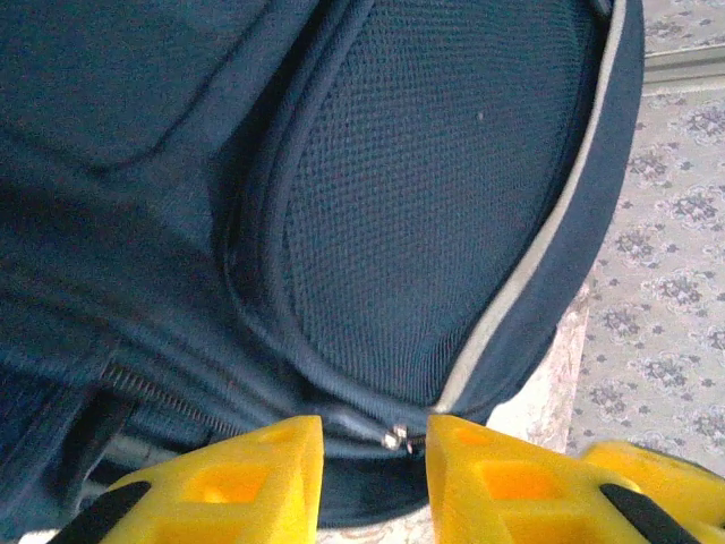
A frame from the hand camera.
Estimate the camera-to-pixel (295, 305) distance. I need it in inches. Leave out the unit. 4.1
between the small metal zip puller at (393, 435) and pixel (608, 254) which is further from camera pixel (608, 254)
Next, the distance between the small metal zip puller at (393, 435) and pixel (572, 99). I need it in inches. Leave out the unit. 6.2
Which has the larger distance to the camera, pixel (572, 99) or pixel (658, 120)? pixel (658, 120)
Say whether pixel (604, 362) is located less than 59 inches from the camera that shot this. yes
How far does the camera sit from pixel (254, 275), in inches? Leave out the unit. 3.8
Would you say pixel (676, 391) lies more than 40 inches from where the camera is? no
